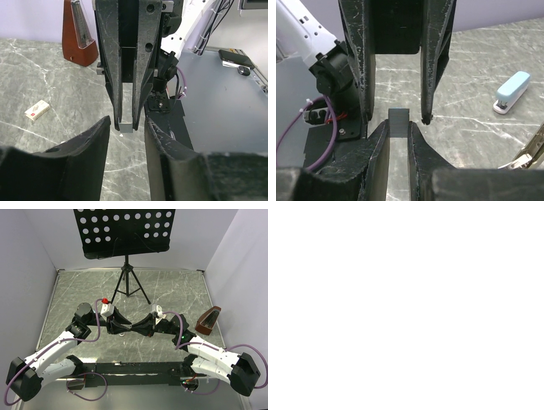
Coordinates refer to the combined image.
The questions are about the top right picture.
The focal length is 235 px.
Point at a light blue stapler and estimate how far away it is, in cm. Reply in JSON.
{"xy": [513, 90], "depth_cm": 44.1}
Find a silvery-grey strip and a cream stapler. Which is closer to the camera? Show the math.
Silvery-grey strip: pixel (398, 120), depth: about 14.5 cm
Cream stapler: pixel (538, 144), depth: about 32.5 cm
Depths: 14.5 < 32.5
Closer: silvery-grey strip
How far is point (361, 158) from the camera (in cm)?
8.8
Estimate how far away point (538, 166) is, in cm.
37.9
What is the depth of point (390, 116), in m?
0.14
